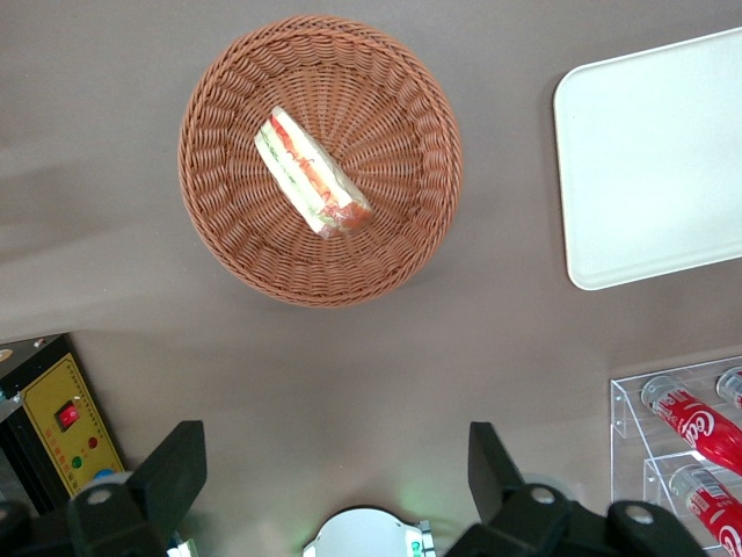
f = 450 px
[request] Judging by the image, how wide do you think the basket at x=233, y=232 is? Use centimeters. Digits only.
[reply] 29.0
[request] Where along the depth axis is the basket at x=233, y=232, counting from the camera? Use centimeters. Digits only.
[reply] 50.9
